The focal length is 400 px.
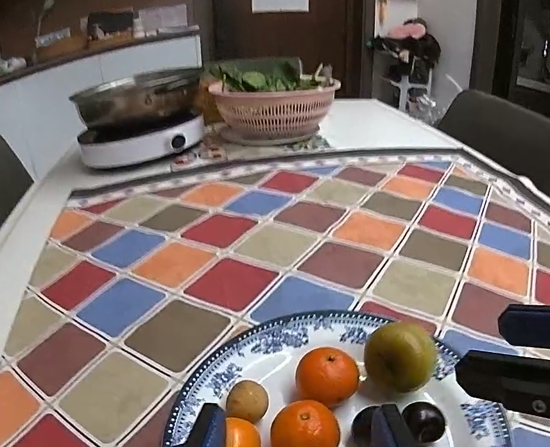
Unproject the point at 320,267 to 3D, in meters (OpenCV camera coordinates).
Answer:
(0.044, 0.042, 0.377)

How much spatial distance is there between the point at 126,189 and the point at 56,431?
16.64 inches

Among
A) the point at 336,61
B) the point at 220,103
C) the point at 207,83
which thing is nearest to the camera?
the point at 220,103

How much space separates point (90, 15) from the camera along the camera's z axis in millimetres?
1661

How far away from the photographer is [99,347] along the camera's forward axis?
293mm

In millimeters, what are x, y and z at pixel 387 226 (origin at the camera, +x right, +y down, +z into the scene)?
(129, 1, 443)

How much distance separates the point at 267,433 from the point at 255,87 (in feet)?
2.249

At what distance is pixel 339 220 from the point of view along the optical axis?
0.457 meters

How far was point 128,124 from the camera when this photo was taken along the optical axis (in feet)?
2.149

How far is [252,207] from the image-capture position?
49.7 cm

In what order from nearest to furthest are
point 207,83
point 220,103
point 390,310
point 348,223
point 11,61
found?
point 390,310 < point 348,223 < point 220,103 < point 207,83 < point 11,61

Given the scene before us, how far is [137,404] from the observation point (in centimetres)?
24.3

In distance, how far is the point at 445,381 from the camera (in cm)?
23.6

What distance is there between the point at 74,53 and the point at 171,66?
480 mm

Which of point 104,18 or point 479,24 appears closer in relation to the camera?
point 479,24

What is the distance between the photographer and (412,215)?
18.43 inches

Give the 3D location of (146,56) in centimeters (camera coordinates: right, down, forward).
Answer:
(-58.0, -78.8, 163.6)

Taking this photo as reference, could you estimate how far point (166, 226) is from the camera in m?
0.468

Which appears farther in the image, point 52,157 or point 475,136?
point 52,157

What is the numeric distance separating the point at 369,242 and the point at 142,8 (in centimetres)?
191.4

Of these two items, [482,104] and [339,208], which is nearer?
[339,208]

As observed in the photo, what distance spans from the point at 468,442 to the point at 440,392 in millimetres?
43

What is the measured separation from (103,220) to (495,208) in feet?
1.760
